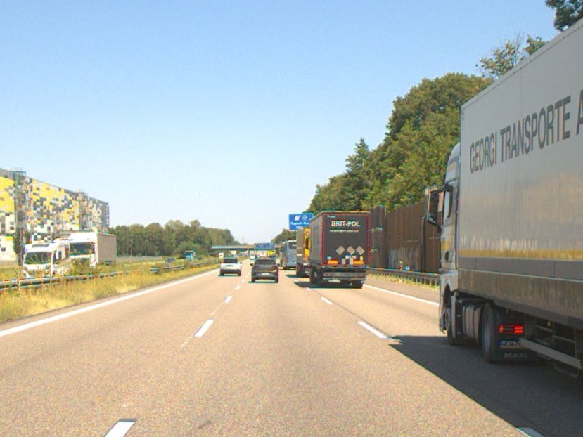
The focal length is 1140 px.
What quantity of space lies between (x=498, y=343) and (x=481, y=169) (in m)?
2.71

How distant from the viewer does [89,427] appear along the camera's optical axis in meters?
10.0

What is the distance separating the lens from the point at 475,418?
10.8m

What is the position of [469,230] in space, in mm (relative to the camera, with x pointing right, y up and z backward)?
(3038, -195, -19384)

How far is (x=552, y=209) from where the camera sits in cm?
1361

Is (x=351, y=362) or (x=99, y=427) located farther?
(x=351, y=362)

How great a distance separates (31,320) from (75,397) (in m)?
15.4

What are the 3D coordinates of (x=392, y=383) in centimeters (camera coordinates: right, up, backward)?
(123, -193, -1384)

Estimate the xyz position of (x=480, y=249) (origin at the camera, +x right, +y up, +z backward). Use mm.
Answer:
(2956, -467, -17759)

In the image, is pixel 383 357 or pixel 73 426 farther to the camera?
pixel 383 357

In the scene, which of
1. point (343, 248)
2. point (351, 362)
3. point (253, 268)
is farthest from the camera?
point (253, 268)

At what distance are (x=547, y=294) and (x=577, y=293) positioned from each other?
42.0 inches

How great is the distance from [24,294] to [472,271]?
19.3 m

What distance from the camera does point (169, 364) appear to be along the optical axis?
1598cm

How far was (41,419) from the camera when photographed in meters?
10.5

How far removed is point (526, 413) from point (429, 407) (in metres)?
1.00

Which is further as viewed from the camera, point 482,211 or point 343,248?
point 343,248

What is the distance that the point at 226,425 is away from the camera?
10.3 m

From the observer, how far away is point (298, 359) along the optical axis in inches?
670

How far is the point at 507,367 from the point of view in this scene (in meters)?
15.8

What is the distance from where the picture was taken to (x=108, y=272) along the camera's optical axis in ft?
171

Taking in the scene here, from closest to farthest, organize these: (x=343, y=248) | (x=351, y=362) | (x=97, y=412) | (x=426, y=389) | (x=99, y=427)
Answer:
(x=99, y=427), (x=97, y=412), (x=426, y=389), (x=351, y=362), (x=343, y=248)

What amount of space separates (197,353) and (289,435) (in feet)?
28.2
